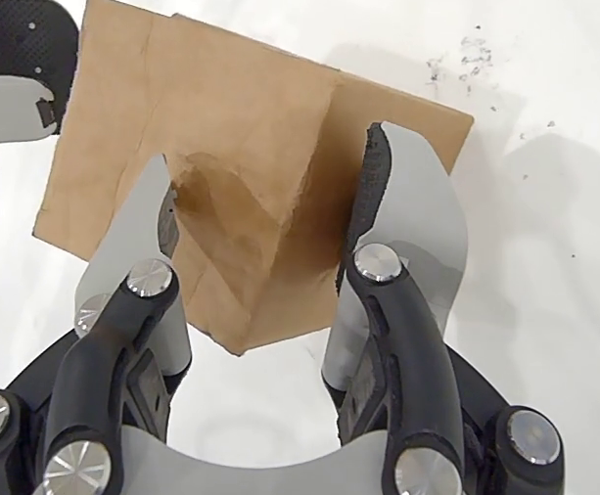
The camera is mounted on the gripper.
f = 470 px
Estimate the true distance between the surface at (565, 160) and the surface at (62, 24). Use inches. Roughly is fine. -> 8
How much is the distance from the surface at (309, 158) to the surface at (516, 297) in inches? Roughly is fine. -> 4
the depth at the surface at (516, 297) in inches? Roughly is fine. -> 7
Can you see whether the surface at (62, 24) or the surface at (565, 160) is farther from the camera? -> surface at (62, 24)
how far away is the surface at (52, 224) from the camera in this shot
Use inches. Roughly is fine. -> 6
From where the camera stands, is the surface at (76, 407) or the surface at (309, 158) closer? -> surface at (76, 407)
